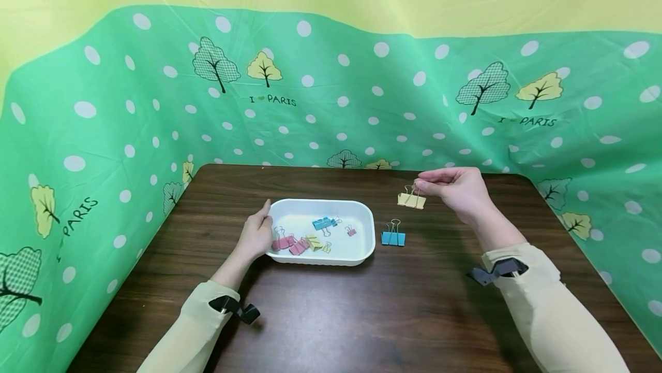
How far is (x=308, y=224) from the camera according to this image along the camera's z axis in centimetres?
59.9

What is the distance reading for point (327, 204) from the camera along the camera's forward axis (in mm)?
604

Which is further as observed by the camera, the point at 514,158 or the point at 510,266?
the point at 514,158

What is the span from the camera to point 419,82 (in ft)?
1.471

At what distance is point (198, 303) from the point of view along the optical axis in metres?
0.383

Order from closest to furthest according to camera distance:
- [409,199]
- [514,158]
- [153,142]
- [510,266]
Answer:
[510,266], [409,199], [153,142], [514,158]

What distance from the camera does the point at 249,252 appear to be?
0.453m

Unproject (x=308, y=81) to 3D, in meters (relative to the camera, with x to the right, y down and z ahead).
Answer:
(-0.030, -0.253, 0.522)

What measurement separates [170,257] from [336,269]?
0.380 meters

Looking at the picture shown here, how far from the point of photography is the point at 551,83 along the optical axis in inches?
19.30

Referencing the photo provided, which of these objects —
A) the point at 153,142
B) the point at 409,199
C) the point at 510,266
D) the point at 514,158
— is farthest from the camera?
the point at 514,158

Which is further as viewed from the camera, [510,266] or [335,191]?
[335,191]

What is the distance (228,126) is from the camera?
25.80 inches

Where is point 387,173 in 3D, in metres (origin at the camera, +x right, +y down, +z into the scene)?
(0.205, -0.048, 0.756)

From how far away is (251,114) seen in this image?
2.020 feet

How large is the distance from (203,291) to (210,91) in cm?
48.2

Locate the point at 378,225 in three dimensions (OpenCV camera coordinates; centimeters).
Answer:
(13.8, 10.5, 59.3)

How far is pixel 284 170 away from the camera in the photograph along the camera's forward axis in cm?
76.0

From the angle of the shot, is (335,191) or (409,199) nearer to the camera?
(409,199)

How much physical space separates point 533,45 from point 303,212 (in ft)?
1.925

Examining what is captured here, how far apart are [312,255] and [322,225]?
9.1 cm

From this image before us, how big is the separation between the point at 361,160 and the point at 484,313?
0.474 metres

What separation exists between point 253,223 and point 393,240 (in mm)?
316
